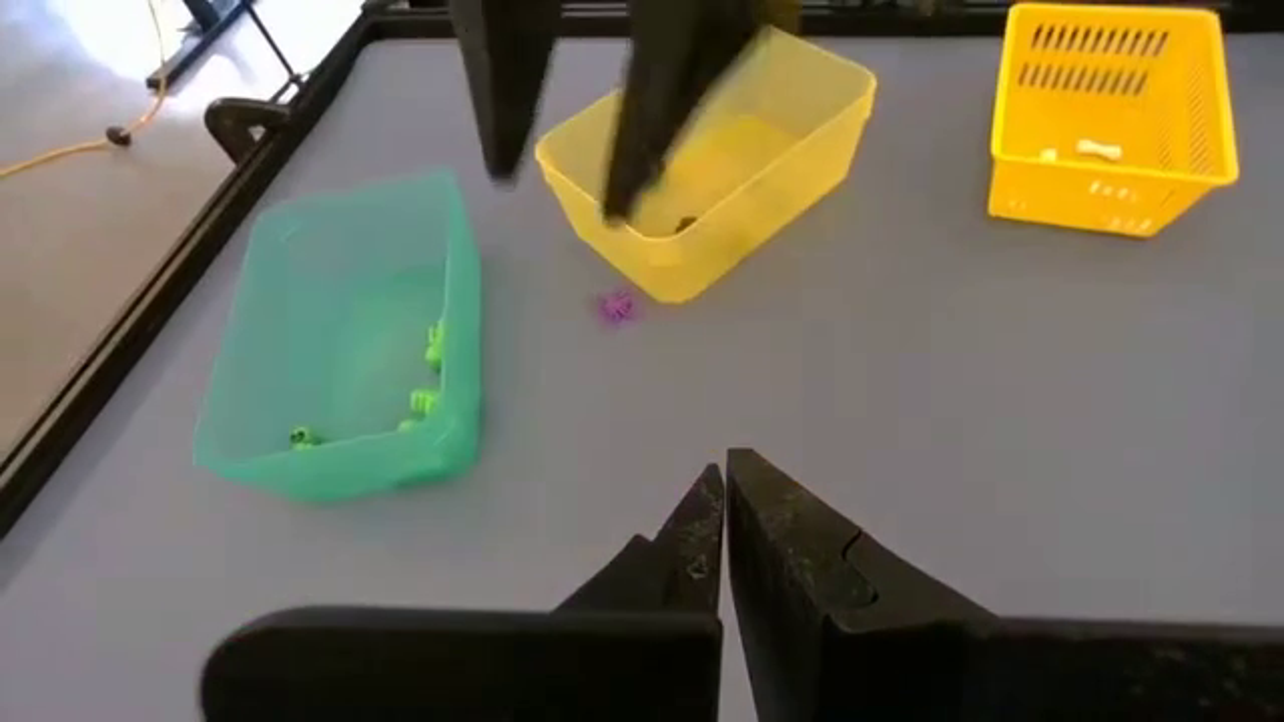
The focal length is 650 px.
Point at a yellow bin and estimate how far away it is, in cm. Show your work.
Position in the image: (805, 87)
Opposite edges: (585, 242), (829, 55)
Size in pixels = √((829 − 585)² + (242 − 55)²) = 307 px
True size ≈ 19.4 cm
Distance from the camera = focal length × true size / size in pixels = 650 × 19.4 / 307 = 41.1 cm
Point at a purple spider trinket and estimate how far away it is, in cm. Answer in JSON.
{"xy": [612, 301], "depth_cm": 40.6}
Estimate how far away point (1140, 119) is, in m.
0.428
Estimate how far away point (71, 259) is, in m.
1.851
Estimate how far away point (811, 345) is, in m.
0.371
